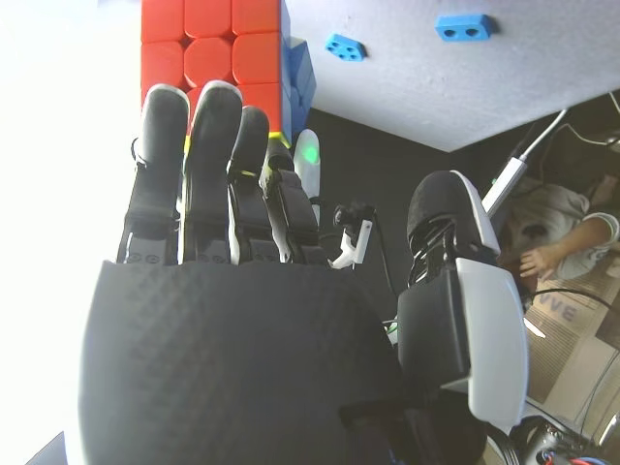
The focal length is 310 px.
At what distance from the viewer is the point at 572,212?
1.61 meters

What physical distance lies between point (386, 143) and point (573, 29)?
583 millimetres

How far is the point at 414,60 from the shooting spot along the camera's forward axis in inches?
14.03

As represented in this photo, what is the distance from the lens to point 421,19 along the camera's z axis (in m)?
0.27

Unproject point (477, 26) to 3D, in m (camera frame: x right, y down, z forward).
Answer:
(0.140, -0.188, 0.249)

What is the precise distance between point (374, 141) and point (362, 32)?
0.49 metres

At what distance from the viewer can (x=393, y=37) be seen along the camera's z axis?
316 millimetres

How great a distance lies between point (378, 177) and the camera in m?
0.80

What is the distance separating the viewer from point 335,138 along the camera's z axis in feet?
2.54

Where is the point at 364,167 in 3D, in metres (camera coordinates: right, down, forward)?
(0.137, -0.212, 0.794)

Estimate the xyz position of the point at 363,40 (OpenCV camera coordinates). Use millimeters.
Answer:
(59, -234, 338)

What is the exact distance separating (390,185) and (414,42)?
0.51 meters

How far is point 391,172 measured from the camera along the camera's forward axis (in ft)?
2.65

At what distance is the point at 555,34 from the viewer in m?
0.24

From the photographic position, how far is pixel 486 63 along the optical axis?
320 millimetres

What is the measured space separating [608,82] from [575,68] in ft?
0.14
